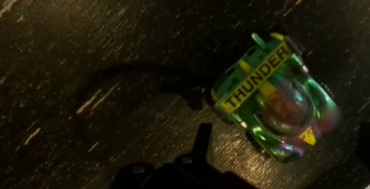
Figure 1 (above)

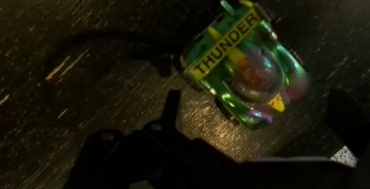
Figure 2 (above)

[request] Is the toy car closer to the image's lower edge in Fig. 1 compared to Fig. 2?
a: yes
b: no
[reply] a
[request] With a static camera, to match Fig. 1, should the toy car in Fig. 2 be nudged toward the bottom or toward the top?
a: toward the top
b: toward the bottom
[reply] b
